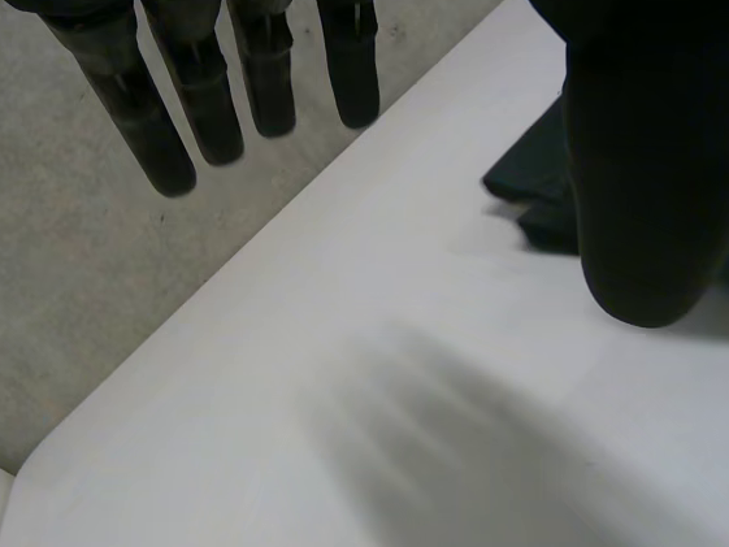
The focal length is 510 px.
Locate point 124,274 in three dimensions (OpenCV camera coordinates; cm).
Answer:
(-30.6, 0.2, 64.1)

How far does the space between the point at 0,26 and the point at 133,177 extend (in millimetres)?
198

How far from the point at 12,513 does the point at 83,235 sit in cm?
31.5

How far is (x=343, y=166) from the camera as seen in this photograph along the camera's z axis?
0.682 meters

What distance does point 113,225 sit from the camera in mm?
624

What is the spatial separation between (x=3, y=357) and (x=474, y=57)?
0.717 metres

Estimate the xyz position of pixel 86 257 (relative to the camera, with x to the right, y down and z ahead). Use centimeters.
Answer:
(-34.2, -1.9, 61.8)

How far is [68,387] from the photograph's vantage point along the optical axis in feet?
2.103

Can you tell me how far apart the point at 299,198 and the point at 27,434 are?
0.460 meters

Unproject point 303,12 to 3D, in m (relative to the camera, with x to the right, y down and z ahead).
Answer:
(-0.081, -0.345, 0.669)

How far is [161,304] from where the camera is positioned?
67.1cm

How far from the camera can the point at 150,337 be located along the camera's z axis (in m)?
0.669

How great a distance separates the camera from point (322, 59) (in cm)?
69.4

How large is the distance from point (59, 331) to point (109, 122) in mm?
264

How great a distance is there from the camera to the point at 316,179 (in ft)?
2.320

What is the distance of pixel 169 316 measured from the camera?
0.677m

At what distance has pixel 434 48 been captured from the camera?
0.766m

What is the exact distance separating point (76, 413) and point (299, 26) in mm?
573

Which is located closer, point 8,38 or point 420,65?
point 8,38
